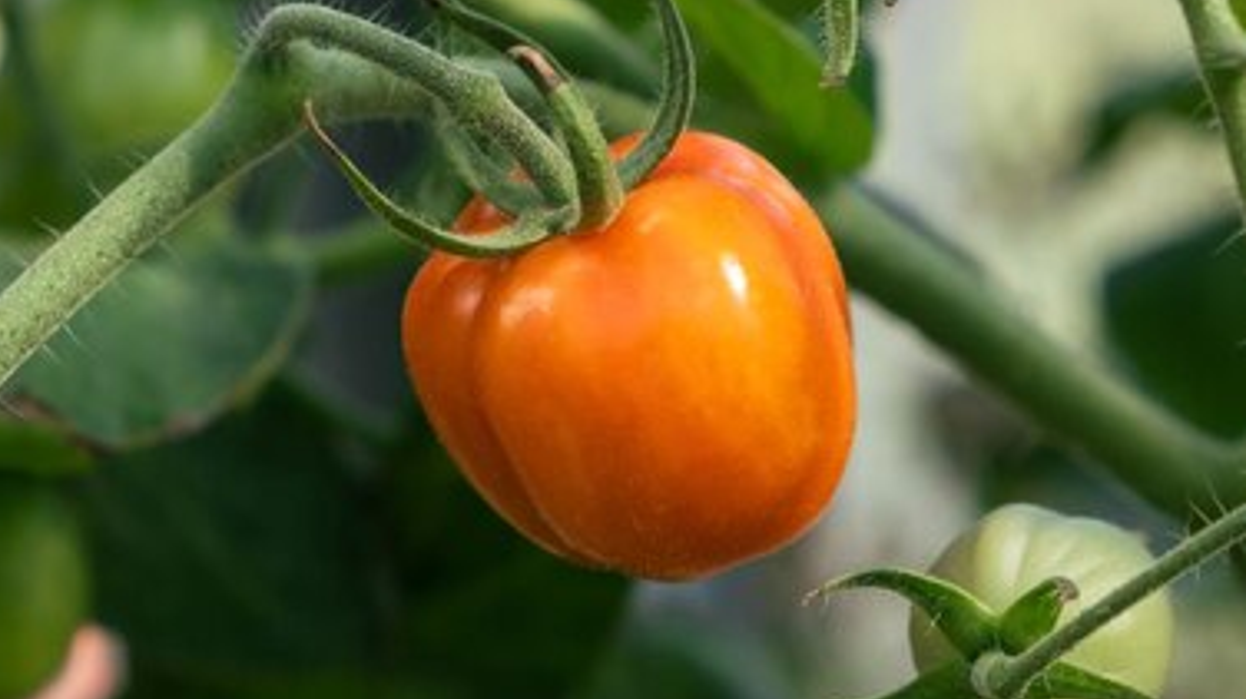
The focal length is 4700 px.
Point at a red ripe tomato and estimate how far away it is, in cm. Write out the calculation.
Location: (647, 369)
Endpoints: (429, 415), (846, 326)
Apparent size = √((846 - 429)² + (415 - 326)²) = 426 px
Actual size ≈ 4.8 cm
Distance = focal length · actual size / apparent size = 4700 · 4.8 / 426 = 53.0 cm
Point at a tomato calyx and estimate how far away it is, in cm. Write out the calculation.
Location: (535, 137)
Endpoints: (359, 197), (694, 61)
Apparent size = √((694 - 359)² + (197 - 61)²) = 362 px
Actual size ≈ 4.1 cm
Distance = focal length · actual size / apparent size = 4700 · 4.1 / 362 = 53.2 cm
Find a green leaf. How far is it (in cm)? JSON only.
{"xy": [134, 339], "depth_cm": 70.4}
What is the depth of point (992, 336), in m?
0.69
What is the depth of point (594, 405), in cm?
52.8
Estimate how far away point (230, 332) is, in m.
0.72
